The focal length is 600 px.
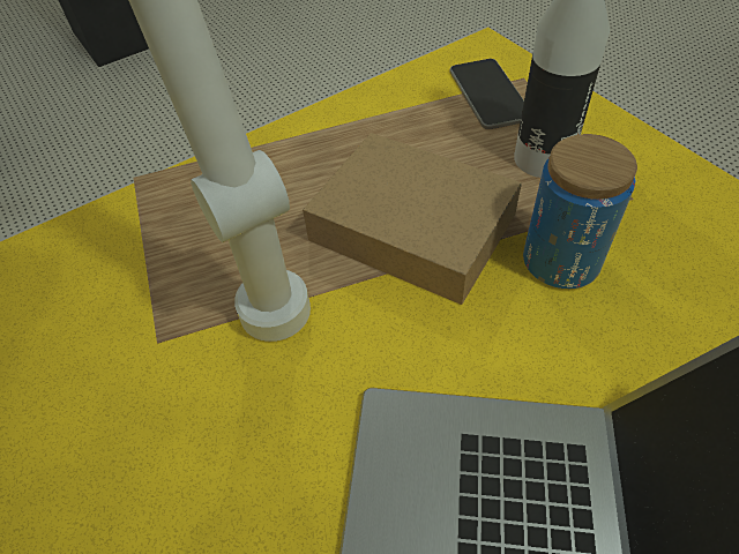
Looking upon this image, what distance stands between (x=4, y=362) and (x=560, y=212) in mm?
600

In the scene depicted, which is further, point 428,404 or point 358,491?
point 428,404

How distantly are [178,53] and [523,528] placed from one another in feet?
1.511

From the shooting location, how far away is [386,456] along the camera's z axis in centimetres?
54.3

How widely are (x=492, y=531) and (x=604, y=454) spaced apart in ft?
0.413

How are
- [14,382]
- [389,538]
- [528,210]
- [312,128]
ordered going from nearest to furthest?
[389,538] < [14,382] < [528,210] < [312,128]

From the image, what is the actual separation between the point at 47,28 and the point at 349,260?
2411 mm

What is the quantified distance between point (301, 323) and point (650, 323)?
36.9 centimetres

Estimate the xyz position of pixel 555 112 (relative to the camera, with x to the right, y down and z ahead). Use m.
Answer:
(0.217, -0.192, 0.696)

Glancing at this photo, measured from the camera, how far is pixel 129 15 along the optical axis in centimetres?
220.3

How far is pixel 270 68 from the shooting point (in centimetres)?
220.2

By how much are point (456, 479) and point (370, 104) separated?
57.3 centimetres

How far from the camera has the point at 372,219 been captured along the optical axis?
2.193ft

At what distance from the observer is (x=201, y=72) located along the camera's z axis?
0.440 m

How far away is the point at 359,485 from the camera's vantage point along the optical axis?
0.528 m

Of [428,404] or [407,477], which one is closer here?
[407,477]

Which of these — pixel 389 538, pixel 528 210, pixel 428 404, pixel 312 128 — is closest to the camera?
pixel 389 538

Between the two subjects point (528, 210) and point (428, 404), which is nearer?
point (428, 404)

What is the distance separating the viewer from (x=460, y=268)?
0.619m

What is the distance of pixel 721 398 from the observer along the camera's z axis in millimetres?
446

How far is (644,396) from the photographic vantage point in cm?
51.8

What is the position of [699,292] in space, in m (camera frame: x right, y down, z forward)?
(0.360, 0.017, 0.652)

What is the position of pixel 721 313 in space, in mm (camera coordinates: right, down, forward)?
(374, 39, 635)
